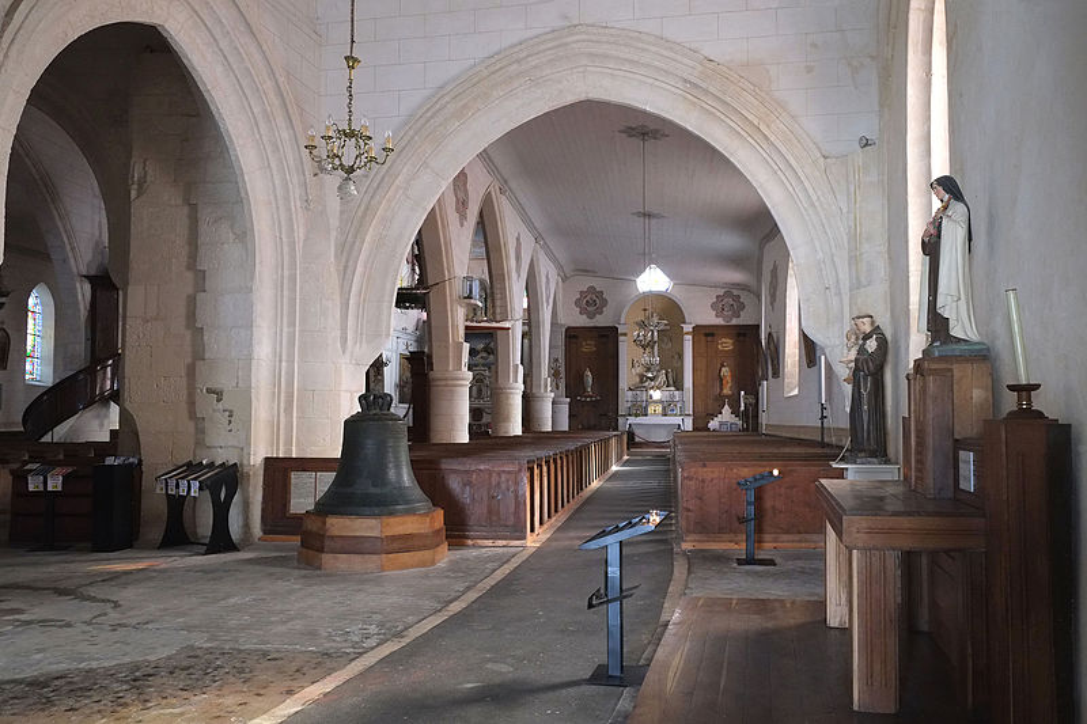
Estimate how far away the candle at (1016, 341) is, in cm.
295.7
